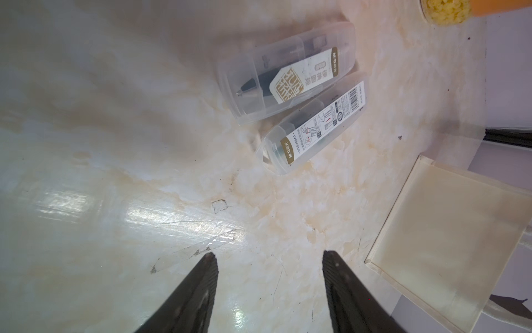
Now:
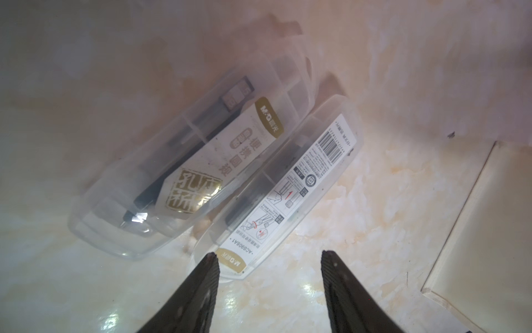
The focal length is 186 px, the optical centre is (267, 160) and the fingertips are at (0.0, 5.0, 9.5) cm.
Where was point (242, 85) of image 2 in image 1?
[323, 38]
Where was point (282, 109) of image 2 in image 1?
[340, 61]
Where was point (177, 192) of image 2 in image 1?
[283, 81]
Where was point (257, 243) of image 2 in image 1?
[304, 146]
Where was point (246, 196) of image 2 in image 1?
[304, 111]
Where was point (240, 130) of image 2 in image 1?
[321, 60]
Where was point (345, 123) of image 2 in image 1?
[363, 88]
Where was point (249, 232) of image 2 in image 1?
[303, 134]
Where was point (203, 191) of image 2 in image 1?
[294, 89]
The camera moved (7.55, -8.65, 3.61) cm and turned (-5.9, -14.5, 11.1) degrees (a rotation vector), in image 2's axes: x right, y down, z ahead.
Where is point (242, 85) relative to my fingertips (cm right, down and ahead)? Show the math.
Match in image 1: (323, 38)
Lens distortion: small
Corrected for the turn = (323, 38) rotated by (5.9, 14.5, -11.1) degrees = (354, -22)
Disparity in x = 354 - 242 = 112 px
Pixels from centre = 354 - 267 = 87 px
Depth = (focal length × move right - pixels from centre × move ahead) / disparity = (186 × 7.55 - 87 × 3.61) / 112 = (1404.3 - 314.07) / 112 = 1090.23 / 112 = 9.7 cm
Right of the camera ≈ -1.3 cm
Down from the camera ≈ -3.7 cm
Offset = (right, down, depth) - fingertips = (-1.3, -3.7, 9.7) - (0.0, 5.0, 9.5) = (-1.3, -8.7, 0.2) cm
Between the fingers? no
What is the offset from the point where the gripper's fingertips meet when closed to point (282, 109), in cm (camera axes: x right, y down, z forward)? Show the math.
Match in image 1: (340, 61)
Lens distortion: small
Corrected for the turn = (340, 61) rotated by (5.9, 14.5, -11.1) degrees = (381, -2)
Disparity in y = -2 - 109 = -111 px
Pixels from centre = -2 - 160 = -162 px
Depth = (focal length × move down - pixels from centre × move ahead) / disparity = (186 × (-8.65) - (-162) × 3.61) / (-111) = (-1608.9 - (-584.82)) / (-111) = -1024.08 / (-111) = 9.2 cm
Right of the camera ≈ 0.7 cm
Down from the camera ≈ -2.3 cm
Offset = (right, down, depth) - fingertips = (0.7, -2.3, 9.2) - (0.0, 5.0, 9.5) = (0.7, -7.3, -0.3) cm
Between the fingers? no
